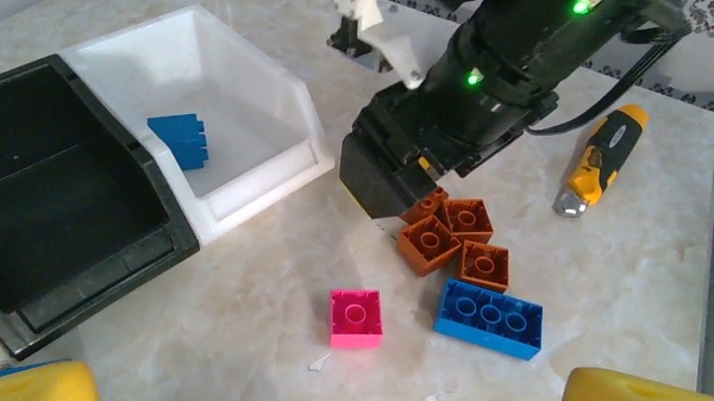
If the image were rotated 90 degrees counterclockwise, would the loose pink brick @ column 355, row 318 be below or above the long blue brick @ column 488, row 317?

Below

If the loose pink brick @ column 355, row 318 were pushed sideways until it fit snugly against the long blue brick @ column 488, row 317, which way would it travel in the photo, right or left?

Right

